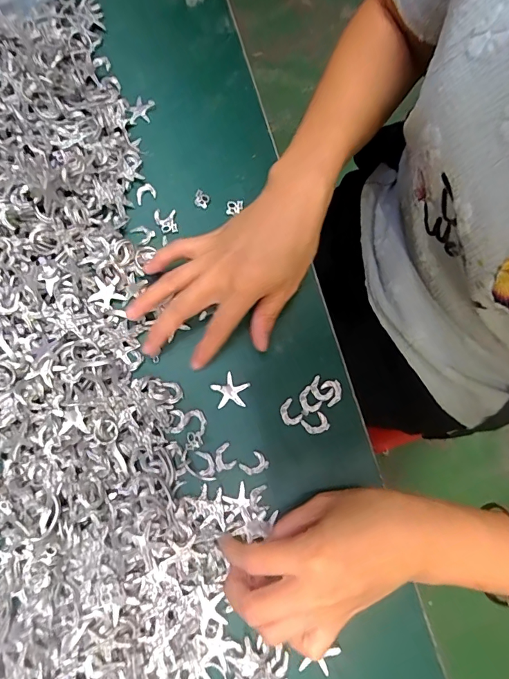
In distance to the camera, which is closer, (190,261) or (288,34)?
(190,261)

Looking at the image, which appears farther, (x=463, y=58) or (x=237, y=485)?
(x=237, y=485)

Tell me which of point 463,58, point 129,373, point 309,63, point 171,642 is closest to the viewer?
point 463,58

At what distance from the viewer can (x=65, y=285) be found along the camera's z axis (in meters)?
0.33

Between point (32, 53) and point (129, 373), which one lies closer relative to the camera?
point (129, 373)

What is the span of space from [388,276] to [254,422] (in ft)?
0.68

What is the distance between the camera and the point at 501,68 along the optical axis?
205 mm

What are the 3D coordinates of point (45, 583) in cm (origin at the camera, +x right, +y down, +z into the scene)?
(-14.0, 16.3, 28.0)

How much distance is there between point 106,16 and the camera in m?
0.41

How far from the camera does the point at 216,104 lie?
392mm

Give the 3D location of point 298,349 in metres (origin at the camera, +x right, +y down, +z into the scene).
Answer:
(0.035, 0.008, 0.337)

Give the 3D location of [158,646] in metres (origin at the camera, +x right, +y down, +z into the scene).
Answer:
(-0.062, 0.196, 0.267)

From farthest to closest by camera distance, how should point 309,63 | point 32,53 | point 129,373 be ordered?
point 309,63
point 32,53
point 129,373

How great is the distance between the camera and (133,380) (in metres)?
0.33

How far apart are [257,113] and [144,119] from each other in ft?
0.34

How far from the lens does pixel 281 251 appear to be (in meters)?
0.29

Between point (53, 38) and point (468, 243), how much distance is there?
40.3 centimetres

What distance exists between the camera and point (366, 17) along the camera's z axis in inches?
13.36

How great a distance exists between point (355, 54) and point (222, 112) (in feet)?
0.41

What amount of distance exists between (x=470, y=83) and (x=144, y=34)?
340mm

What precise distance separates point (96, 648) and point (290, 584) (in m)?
0.14

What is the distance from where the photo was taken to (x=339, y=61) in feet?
1.12

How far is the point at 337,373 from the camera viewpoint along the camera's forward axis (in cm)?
32.8
